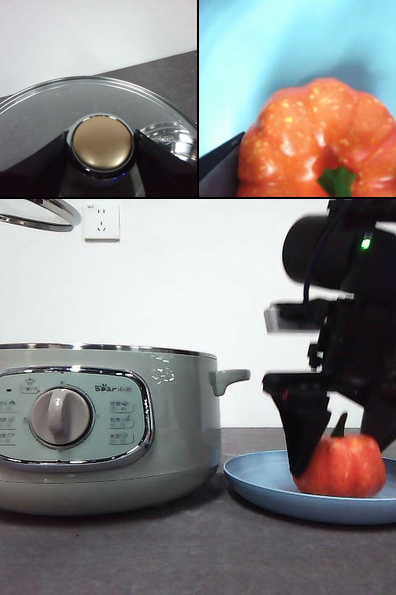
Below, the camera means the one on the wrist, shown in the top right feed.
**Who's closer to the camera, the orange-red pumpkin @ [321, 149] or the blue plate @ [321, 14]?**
The orange-red pumpkin is closest.

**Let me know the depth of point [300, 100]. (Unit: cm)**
I'd estimate 11.1 cm.

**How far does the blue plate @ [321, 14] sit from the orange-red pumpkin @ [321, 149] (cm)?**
~8.9 cm

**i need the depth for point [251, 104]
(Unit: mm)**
I'd say 164 mm.

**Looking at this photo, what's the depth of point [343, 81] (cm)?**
It's 16.2 cm away.

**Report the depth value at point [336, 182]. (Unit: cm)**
Roughly 9.5 cm from the viewpoint.

